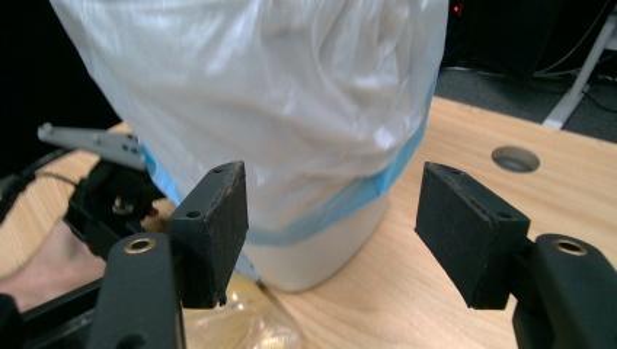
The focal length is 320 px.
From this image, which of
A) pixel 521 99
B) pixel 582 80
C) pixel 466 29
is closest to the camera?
pixel 582 80

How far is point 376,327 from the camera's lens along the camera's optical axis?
25.2 centimetres

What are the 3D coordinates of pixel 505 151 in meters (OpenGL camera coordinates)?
(0.240, 0.027, -0.381)

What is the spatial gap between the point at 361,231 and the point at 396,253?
4.4 cm

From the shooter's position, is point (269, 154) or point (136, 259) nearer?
point (136, 259)

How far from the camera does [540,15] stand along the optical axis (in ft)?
4.180

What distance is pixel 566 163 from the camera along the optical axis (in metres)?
0.354

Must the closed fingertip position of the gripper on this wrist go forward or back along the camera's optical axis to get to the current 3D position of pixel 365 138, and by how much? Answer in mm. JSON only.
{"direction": "forward", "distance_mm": 61}

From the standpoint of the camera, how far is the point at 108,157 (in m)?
0.243

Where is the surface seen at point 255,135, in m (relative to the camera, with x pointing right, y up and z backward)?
(-0.024, 0.017, -0.144)

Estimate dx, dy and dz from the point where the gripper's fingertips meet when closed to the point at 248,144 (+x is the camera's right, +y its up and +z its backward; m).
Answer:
(-0.037, 0.020, -0.036)

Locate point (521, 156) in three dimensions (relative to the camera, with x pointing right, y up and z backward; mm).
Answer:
(253, 21, -372)

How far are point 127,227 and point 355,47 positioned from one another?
9.13 inches

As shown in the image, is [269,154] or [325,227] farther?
[325,227]

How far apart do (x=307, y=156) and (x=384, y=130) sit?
0.055m

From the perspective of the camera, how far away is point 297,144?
15.4 cm

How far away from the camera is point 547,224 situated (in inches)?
11.83

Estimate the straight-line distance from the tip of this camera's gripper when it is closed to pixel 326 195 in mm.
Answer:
88

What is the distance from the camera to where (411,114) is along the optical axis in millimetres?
209

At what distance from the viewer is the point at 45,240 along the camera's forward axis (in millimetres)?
282

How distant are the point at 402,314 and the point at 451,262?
0.197m

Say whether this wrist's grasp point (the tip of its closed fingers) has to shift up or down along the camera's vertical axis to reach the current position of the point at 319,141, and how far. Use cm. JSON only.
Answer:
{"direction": "up", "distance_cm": 2.3}

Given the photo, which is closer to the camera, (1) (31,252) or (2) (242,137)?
(2) (242,137)

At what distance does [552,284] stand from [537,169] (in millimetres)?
365

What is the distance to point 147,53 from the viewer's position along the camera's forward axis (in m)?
0.120

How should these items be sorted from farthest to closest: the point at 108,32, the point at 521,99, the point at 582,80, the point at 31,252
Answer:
1. the point at 521,99
2. the point at 582,80
3. the point at 31,252
4. the point at 108,32

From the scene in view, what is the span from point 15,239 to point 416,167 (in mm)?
492
